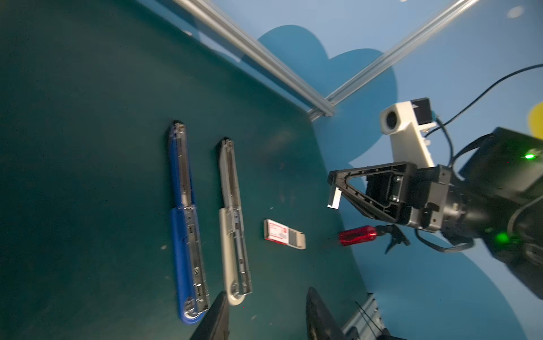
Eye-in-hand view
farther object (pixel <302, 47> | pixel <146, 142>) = pixel <302, 47>
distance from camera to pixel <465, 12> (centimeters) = 54.8
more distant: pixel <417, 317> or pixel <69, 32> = pixel <417, 317>
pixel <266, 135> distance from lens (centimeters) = 52.9
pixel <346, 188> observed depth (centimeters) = 21.7
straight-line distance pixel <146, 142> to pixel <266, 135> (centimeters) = 30.7
